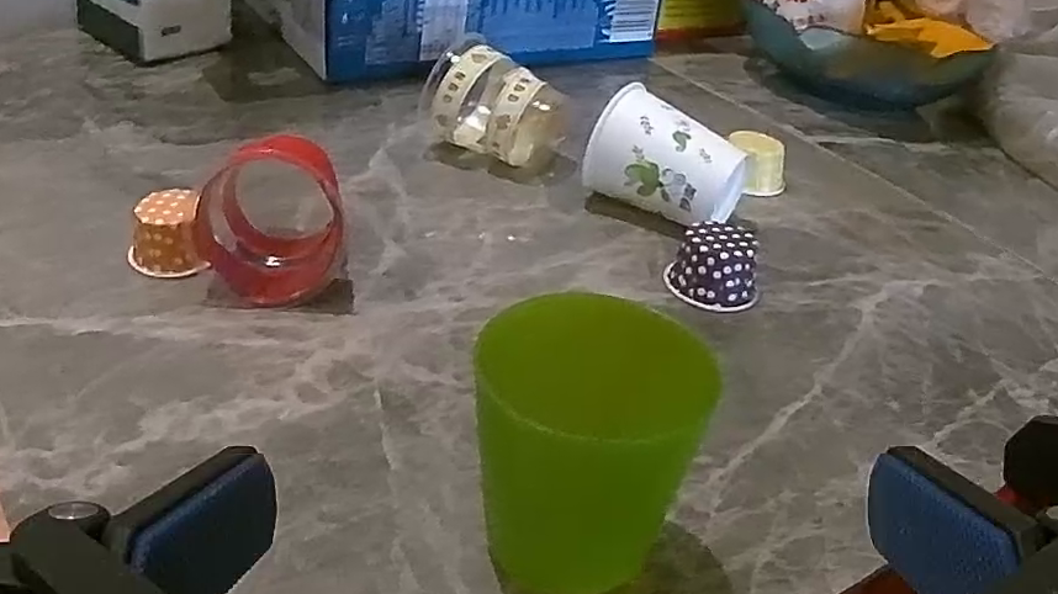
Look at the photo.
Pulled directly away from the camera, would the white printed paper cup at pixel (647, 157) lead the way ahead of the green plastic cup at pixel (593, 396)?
yes
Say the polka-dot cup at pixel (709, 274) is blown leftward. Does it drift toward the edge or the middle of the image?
the middle
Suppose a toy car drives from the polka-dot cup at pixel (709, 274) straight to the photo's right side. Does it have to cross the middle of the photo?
no
